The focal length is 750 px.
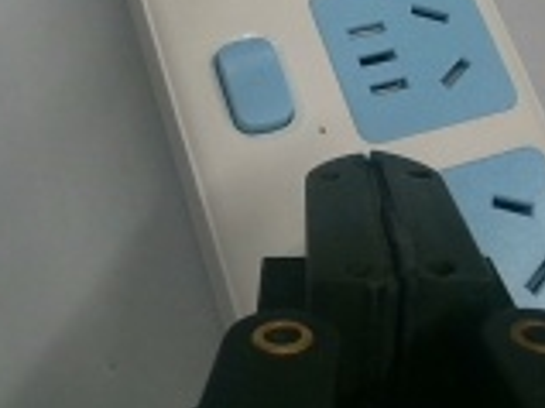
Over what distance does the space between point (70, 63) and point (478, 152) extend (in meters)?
0.092

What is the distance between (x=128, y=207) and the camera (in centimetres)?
16.0

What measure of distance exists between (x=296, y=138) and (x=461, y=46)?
40mm

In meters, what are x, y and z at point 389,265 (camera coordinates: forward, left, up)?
(0.078, -0.012, -0.006)

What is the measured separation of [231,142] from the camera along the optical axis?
13.7 cm

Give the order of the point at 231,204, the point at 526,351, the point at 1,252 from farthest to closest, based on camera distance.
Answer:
1. the point at 1,252
2. the point at 231,204
3. the point at 526,351

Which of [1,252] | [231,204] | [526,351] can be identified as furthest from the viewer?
[1,252]

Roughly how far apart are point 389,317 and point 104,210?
96 mm

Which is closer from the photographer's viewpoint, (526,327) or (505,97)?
(526,327)

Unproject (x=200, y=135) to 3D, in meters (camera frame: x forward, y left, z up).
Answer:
(0.137, 0.013, 0.013)

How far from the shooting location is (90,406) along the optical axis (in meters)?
0.147

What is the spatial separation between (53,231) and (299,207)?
0.055m

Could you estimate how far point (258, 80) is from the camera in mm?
140

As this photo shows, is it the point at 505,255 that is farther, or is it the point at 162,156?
the point at 162,156

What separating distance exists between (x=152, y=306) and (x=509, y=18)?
0.114 m

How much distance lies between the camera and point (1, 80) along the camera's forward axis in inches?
6.50

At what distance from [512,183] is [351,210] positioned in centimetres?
6.3

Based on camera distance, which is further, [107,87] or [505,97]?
[107,87]

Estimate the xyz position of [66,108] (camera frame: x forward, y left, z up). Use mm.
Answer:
(165, 45, 21)

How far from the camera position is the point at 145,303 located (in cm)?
15.4

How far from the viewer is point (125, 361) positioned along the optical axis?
0.150 meters

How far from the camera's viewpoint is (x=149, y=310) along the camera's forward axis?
0.154m

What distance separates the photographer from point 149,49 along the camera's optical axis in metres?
0.150
